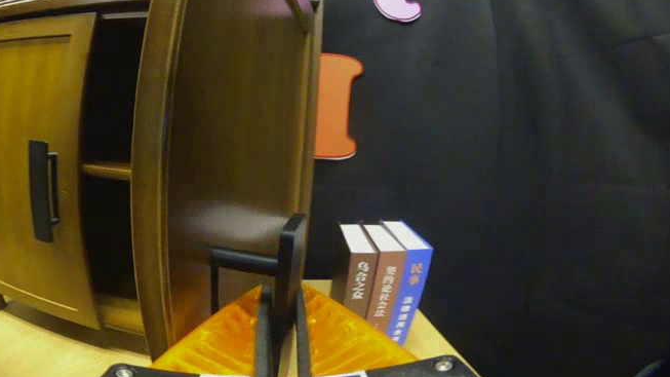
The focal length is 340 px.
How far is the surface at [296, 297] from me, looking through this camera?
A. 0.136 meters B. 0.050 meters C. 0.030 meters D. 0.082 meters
A
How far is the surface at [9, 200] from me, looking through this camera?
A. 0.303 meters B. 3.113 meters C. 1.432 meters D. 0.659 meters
A
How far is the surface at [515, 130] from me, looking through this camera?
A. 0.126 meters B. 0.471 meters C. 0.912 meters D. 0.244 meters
C
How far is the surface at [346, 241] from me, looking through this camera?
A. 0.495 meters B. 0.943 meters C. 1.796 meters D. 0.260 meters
A
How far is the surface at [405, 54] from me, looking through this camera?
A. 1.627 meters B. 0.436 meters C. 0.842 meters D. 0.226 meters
C
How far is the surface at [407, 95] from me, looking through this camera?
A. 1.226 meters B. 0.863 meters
B
